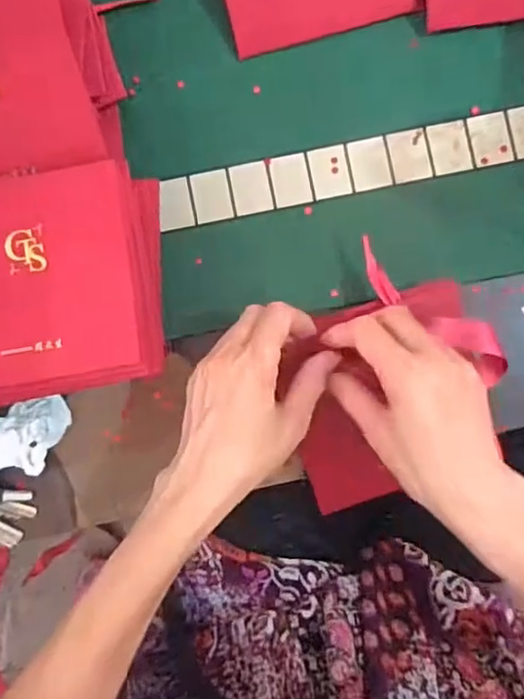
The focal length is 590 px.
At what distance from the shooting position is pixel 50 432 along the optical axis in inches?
17.70

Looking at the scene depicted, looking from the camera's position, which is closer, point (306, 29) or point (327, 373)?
point (327, 373)

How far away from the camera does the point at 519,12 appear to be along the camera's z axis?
41.2cm

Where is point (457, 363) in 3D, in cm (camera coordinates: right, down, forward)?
(11.5, 0.7, 34.6)

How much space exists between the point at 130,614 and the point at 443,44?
44.1 centimetres

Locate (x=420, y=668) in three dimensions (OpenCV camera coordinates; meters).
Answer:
(0.116, 0.232, 0.451)

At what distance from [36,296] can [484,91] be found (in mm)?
357

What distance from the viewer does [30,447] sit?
44.4cm

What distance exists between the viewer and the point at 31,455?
445 mm

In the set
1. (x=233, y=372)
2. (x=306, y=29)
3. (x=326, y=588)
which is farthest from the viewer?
(x=326, y=588)

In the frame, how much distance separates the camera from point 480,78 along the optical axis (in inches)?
16.76

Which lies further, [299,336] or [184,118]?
[184,118]

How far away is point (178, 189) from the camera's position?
1.458ft

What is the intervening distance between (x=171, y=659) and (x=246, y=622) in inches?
2.79

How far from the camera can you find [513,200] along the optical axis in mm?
430

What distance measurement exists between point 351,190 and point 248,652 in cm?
35.2

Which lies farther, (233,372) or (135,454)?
(135,454)

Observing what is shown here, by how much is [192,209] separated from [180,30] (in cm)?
14.1

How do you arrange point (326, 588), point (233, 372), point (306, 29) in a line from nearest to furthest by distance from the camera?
point (233, 372) < point (306, 29) < point (326, 588)

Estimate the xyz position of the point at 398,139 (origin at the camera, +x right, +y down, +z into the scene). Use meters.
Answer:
(0.105, -0.162, 0.438)

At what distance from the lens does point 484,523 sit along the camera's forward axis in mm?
332

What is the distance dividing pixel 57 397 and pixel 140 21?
299mm

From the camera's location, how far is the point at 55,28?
364 mm
